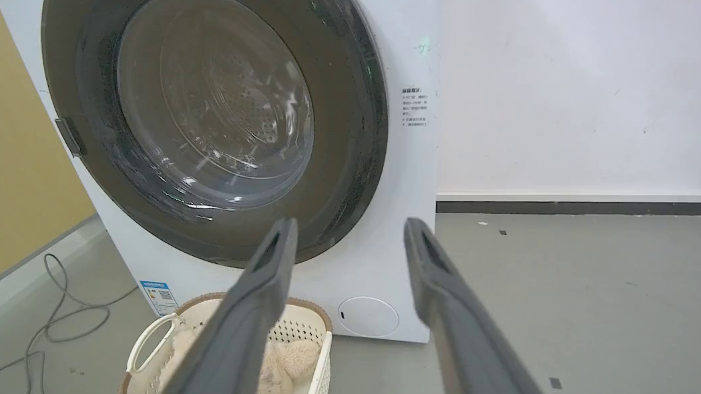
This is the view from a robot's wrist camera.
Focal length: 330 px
Let me know the depth of the spot at pixel (339, 264). Answer in cm. Roughly is fine. Leave out the unit. Answer: 55
What is the direct line distance between the spot at pixel (564, 146) and the spot at pixel (339, 264) in cm? Roughly is fine. Leave out the unit. Answer: 73
How far does the camera sit from the spot at pixel (564, 146) in cm? Roughly is fine. Leave out the unit. Answer: 88
How far from the spot at pixel (673, 309) is the spot at pixel (212, 133) in cm? Roughly is fine. Leave out the unit. Answer: 97
